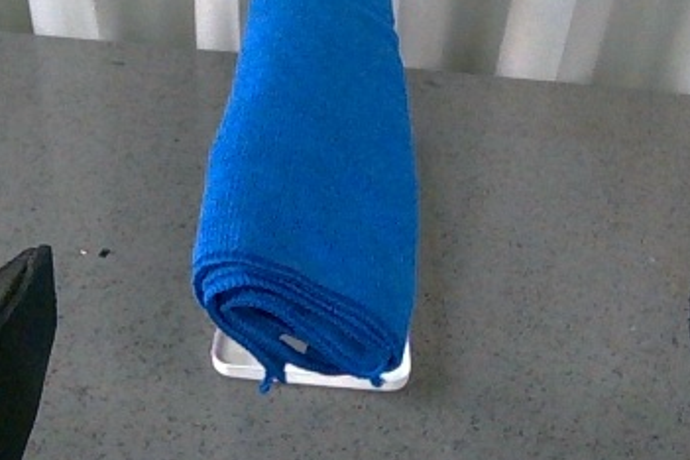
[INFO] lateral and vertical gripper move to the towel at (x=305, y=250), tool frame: left by 4 millimetres, then down by 140 millimetres
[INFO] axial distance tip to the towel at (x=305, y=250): 175 millimetres
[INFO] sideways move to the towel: left by 4 millimetres
